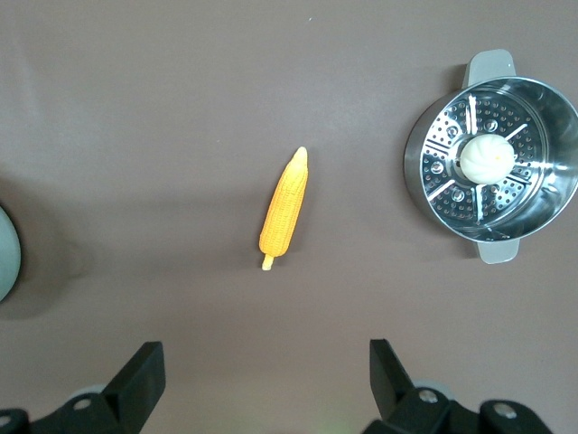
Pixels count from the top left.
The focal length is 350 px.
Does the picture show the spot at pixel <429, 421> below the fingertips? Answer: Yes
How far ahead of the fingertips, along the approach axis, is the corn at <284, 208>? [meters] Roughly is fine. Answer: 0.40m
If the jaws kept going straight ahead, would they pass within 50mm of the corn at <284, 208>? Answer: Yes
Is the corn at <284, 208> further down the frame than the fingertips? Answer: No
